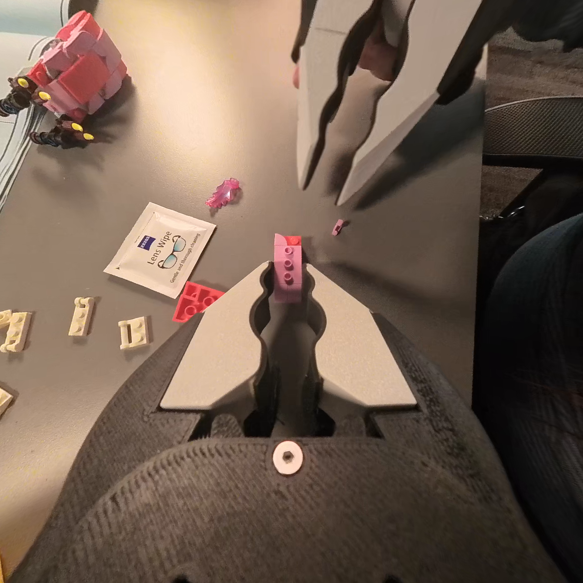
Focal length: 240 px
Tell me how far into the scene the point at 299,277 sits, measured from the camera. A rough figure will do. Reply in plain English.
Approximately 14 cm.

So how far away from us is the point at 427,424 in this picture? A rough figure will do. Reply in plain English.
Close to 6 cm.

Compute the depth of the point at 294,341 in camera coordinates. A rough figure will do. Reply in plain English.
I'd estimate 14 cm.

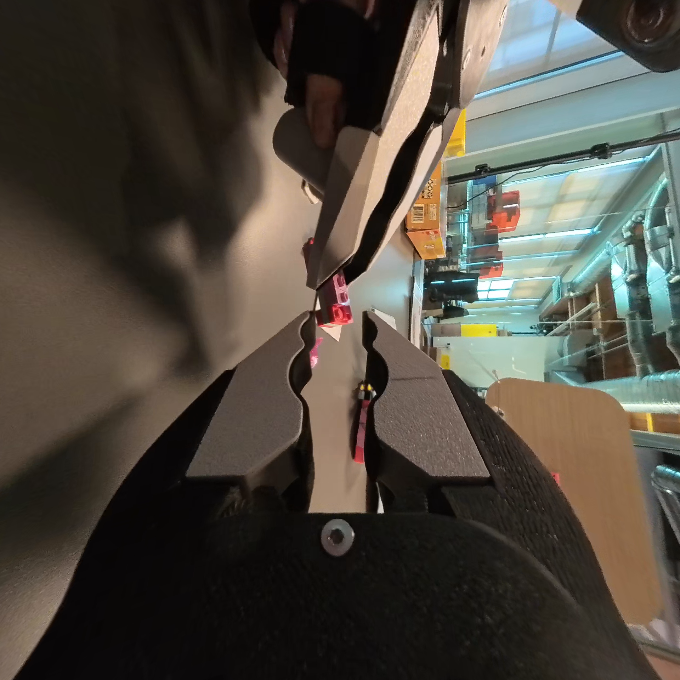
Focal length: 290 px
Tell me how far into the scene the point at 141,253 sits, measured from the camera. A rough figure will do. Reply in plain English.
Approximately 10 cm.

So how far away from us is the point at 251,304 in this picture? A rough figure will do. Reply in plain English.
Close to 16 cm.

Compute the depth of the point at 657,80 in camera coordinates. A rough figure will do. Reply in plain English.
I'd estimate 248 cm.

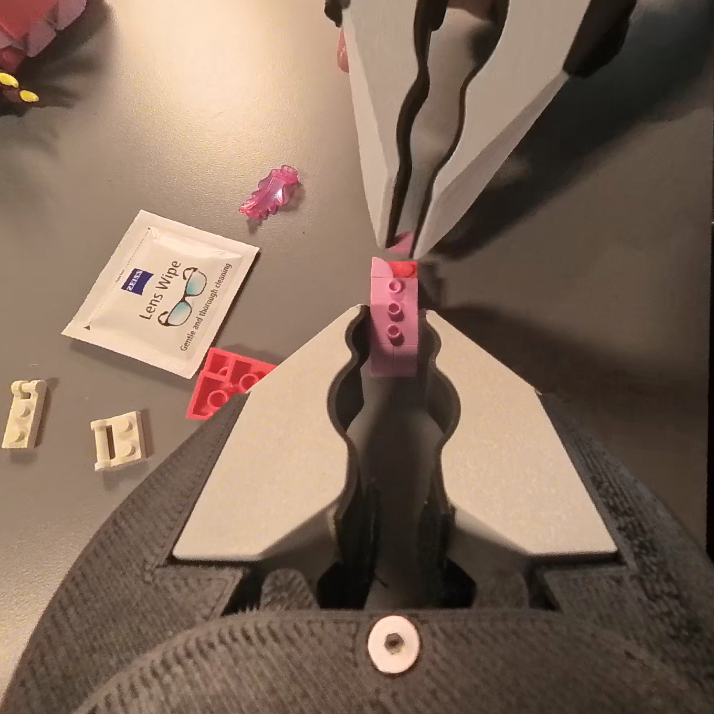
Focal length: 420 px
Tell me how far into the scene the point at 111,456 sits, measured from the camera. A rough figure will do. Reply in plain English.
Approximately 15 cm.

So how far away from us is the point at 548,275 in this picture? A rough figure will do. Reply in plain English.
Close to 15 cm.

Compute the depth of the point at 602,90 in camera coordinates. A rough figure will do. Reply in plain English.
I'd estimate 18 cm.

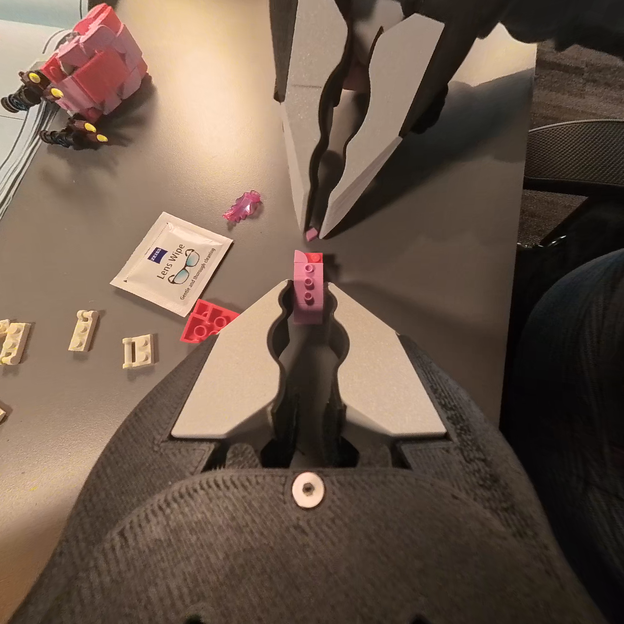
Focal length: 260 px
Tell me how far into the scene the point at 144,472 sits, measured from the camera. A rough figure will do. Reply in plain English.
Approximately 6 cm.

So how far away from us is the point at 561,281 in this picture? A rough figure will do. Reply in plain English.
Close to 23 cm.

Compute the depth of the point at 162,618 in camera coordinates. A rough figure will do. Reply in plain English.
I'd estimate 4 cm.

